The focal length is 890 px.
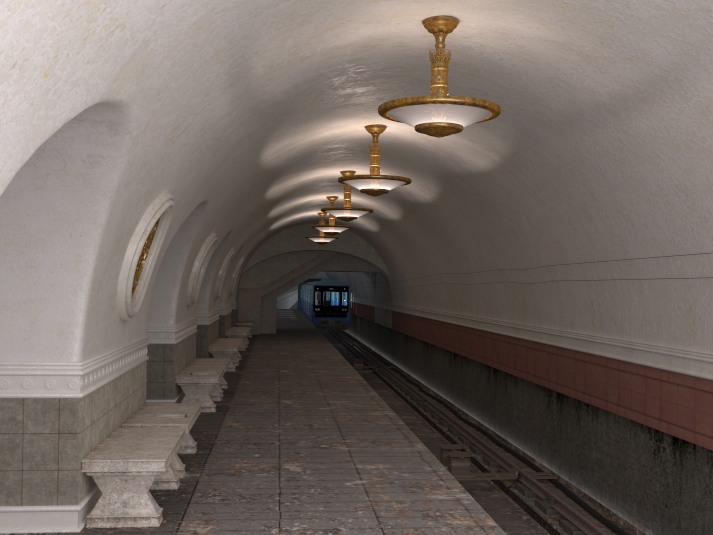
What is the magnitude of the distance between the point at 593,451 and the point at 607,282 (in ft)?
8.12

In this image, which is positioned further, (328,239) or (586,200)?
(328,239)

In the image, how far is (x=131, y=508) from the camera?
21.8 feet

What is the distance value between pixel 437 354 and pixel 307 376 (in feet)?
21.7

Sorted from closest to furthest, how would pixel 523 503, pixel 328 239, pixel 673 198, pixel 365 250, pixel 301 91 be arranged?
pixel 673 198
pixel 301 91
pixel 523 503
pixel 328 239
pixel 365 250

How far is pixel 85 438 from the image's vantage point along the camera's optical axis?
6.72 metres

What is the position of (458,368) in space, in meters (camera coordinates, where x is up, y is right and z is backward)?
(-2.38, 2.41, -20.82)

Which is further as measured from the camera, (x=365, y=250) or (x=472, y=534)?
(x=365, y=250)

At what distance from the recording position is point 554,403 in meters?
13.6

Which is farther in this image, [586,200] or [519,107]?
[586,200]

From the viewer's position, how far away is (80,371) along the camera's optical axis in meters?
6.50

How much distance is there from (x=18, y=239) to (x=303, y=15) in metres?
2.57

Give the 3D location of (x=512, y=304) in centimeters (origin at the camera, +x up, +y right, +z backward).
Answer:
(-66, 276, -1560)

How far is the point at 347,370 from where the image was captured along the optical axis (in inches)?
753

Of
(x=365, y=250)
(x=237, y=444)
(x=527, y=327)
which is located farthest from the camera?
(x=365, y=250)

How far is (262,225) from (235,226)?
19.4ft

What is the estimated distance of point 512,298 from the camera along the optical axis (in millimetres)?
15546

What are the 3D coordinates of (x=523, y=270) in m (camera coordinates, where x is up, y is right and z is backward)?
(-0.05, 2.74, -14.47)

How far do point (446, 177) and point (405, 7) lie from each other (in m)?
7.88

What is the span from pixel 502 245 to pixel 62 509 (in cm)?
1004

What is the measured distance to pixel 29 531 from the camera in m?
6.44

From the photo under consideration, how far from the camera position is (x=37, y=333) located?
6494 millimetres

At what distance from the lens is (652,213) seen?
8959 millimetres
